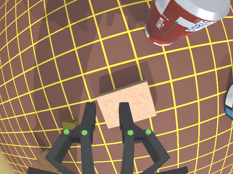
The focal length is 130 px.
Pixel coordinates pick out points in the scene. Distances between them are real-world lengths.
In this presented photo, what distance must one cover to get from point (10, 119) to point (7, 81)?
0.108 metres

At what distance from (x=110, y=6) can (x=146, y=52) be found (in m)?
0.097

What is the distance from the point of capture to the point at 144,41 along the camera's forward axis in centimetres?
18.3

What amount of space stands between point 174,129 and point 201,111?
0.061 m

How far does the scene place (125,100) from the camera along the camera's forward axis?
7.13 inches

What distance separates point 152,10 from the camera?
0.099 m

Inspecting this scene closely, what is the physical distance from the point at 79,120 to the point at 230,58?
0.311 metres

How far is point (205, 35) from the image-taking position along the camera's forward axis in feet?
0.545

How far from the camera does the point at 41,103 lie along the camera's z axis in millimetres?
228

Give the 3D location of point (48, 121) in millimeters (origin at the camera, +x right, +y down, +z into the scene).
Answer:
(-143, 73, 233)

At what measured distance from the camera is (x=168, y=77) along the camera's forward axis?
0.618 feet

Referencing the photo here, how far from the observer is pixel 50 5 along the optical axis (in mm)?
188

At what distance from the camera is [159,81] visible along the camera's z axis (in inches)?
7.53

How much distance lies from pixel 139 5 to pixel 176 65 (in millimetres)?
113

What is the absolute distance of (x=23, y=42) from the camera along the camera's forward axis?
0.209m

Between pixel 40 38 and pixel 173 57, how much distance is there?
0.798ft

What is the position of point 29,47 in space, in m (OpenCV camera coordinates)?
(-0.178, -0.082, 0.209)

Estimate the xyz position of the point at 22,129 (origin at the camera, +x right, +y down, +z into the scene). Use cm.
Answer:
(-24.7, 11.2, 25.4)
